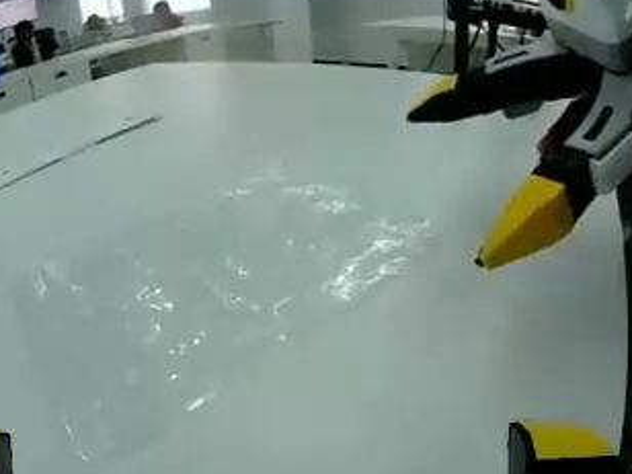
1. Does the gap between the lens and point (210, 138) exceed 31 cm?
yes
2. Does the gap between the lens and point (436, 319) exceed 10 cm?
yes
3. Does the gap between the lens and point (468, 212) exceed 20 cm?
yes
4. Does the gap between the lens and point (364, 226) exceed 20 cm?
yes
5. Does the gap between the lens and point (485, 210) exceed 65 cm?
no
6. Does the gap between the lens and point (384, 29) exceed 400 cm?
no
